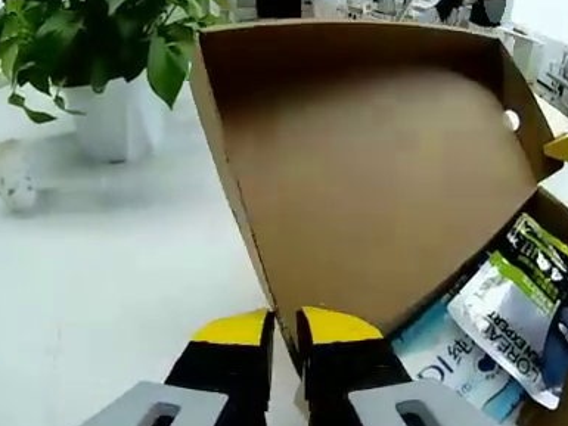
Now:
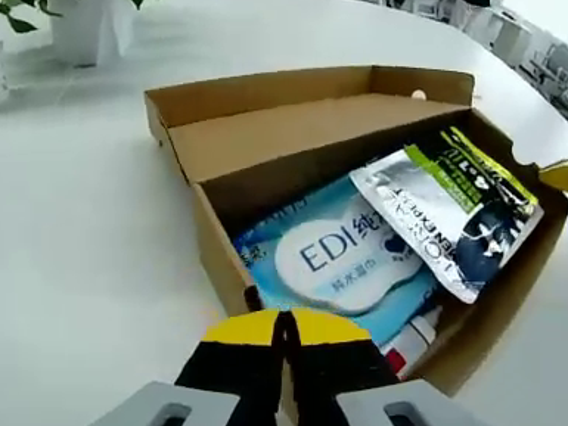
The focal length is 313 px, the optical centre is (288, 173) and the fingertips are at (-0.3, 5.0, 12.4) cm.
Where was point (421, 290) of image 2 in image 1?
[508, 401]
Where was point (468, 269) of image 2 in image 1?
[552, 374]
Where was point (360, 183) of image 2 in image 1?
[453, 309]
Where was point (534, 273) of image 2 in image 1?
out of view
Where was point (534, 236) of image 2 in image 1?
out of view
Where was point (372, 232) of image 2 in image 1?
[466, 355]
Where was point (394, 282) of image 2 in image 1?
[486, 399]
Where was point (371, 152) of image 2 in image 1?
[460, 273]
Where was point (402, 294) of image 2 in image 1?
[491, 406]
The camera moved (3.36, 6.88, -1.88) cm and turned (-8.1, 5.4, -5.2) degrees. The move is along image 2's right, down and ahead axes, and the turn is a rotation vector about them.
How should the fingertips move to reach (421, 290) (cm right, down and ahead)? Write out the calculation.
Same point in image 1: (508, 401)
Lens distortion: too large to triangulate
Estimated depth ~ 17.9 cm
Right of the camera ~ 8.5 cm
Down from the camera ~ 7.6 cm
From the fingertips = (right, down, depth) - fingertips = (8.5, 7.6, 17.9) - (-0.3, 5.0, 12.4) = (8.8, 2.6, 5.5) cm
Between the fingers? no
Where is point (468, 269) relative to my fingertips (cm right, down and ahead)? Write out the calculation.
Same point in image 1: (552, 374)
Lens distortion: too large to triangulate
Estimated depth ~ 17.1 cm
Right of the camera ~ 11.6 cm
Down from the camera ~ 6.1 cm
From the fingertips = (right, down, depth) - fingertips = (11.6, 6.1, 17.1) - (-0.3, 5.0, 12.4) = (11.9, 1.1, 4.7) cm
Between the fingers? no
